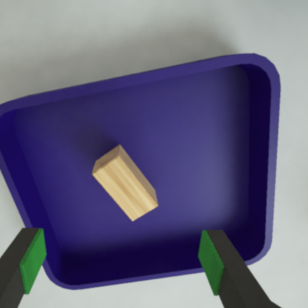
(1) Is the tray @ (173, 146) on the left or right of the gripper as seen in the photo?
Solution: right
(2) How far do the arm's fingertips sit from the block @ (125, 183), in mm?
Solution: 48 millimeters
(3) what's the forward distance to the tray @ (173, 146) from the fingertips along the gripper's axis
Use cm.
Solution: 7.1 centimeters
